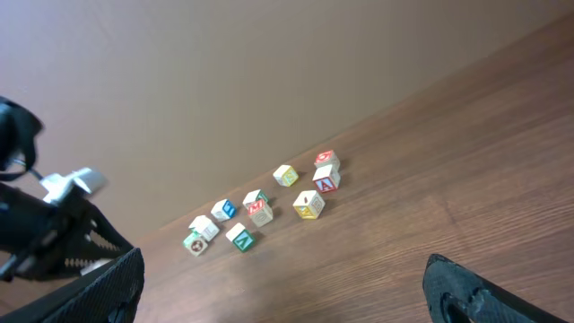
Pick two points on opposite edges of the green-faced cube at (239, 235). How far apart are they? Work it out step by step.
Physical span ≈ 4.1 cm
Edges: (232, 228), (250, 247)
Span in pixels = √((250 − 232)² + (247 − 228)²) = 26 px
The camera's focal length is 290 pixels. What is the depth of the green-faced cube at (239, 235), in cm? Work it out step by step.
Distance from the camera = focal length × physical span / span in pixels = 290 × 4.1 / 26 = 45.7 cm
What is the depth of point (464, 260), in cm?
25.5
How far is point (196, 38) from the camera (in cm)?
54.4
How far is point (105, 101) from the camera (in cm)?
61.5
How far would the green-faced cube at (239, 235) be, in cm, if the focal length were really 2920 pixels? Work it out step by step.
Distance from the camera = focal length × physical span / span in pixels = 2920 × 4.1 / 26 = 460.5 cm
